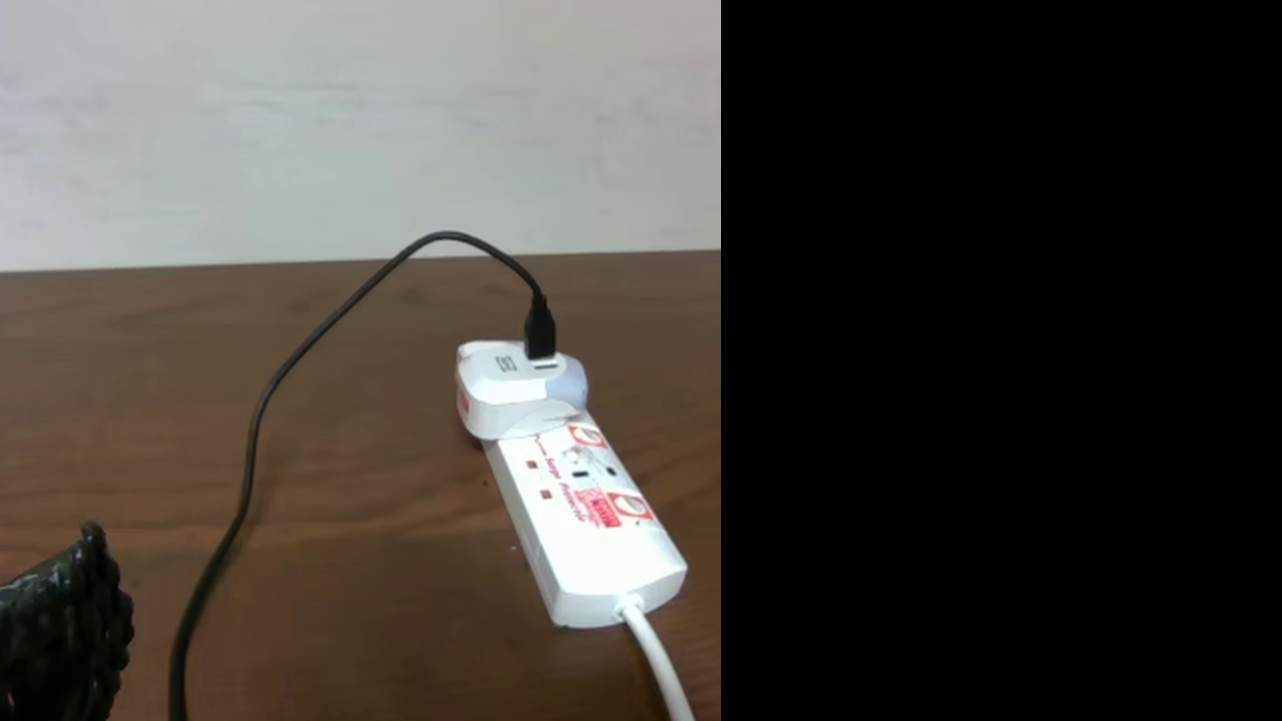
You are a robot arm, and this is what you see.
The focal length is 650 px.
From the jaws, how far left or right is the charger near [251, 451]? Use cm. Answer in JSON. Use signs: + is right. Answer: {"right_cm": -10.2}
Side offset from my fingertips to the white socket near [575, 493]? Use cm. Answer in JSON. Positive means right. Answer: {"right_cm": 7.0}
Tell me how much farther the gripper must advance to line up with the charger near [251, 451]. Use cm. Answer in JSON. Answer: {"result_cm": 23.9}
